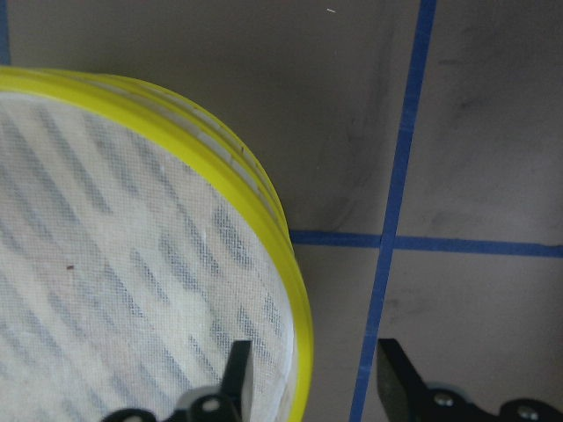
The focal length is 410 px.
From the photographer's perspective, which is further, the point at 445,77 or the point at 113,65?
the point at 445,77

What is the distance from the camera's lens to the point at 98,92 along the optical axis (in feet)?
0.419

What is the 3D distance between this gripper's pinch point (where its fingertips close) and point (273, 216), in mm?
59

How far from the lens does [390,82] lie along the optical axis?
25.2cm

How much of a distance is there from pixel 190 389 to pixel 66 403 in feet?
0.198

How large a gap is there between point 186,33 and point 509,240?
258mm

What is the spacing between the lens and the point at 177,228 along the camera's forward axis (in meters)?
0.179

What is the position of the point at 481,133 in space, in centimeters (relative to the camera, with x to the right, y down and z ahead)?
(12.8, -5.0, 26.8)

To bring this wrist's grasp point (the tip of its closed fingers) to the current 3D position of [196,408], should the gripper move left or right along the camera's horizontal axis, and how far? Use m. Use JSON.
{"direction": "left", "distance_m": 0.035}

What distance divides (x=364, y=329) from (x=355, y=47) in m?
0.196

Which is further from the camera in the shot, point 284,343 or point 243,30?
point 243,30

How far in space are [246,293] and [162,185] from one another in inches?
2.45

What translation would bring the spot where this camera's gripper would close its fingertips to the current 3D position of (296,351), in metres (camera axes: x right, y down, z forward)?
(-0.007, -0.001, 0.009)

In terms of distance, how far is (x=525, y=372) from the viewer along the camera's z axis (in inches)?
12.96

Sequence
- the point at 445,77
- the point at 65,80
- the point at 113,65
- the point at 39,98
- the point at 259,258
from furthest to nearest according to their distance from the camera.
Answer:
the point at 445,77, the point at 113,65, the point at 259,258, the point at 39,98, the point at 65,80

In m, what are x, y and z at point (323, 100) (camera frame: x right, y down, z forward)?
(0.023, -0.067, 0.252)

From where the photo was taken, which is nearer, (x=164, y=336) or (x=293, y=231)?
(x=164, y=336)

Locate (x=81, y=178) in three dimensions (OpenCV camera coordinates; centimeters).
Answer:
(-8.5, -1.3, 16.8)

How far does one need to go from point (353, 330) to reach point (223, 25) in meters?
0.224

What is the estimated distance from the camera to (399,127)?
0.856ft

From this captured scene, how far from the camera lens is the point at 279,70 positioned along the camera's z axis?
0.244 metres

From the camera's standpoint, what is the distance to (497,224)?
288 mm

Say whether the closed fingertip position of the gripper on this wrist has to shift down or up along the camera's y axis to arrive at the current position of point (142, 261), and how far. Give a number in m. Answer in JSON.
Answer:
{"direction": "up", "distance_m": 0.036}

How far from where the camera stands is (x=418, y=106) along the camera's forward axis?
0.258m

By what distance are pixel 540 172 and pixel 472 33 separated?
0.353 ft

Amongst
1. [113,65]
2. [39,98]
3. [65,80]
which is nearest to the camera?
[65,80]

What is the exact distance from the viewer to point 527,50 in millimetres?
255
